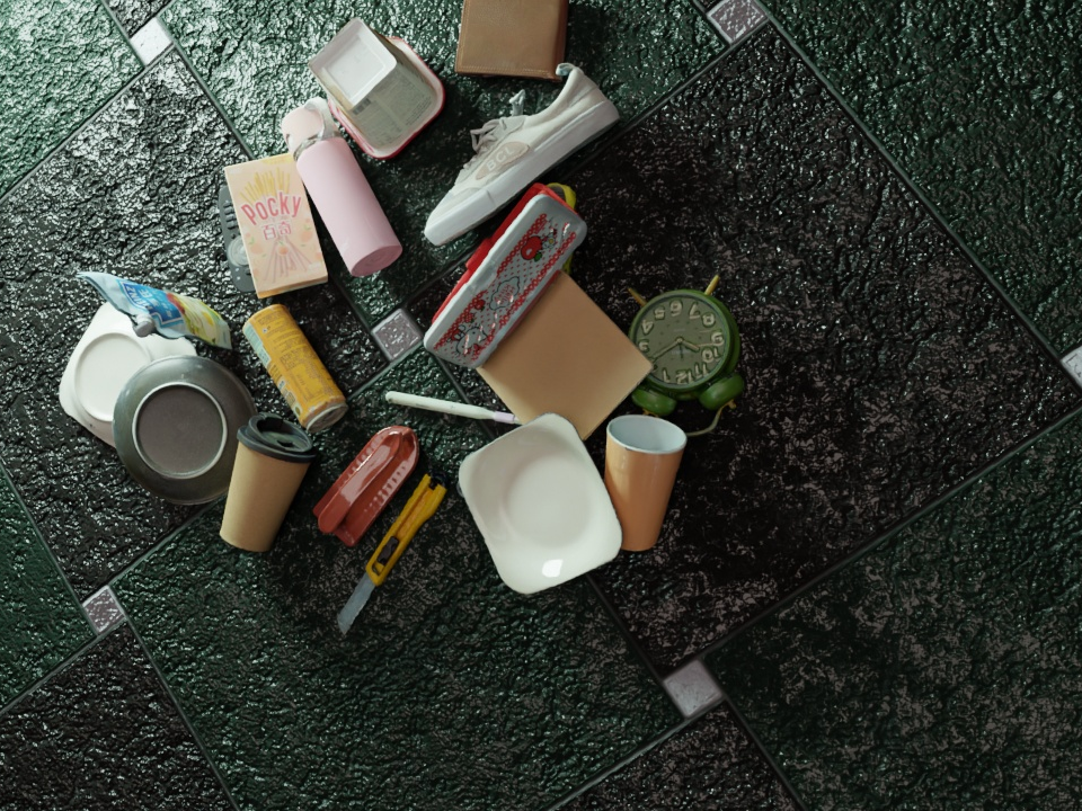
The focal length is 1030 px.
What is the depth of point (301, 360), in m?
1.150
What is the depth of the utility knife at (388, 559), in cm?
115.8
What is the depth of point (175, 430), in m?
1.200
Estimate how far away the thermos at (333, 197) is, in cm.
116.3
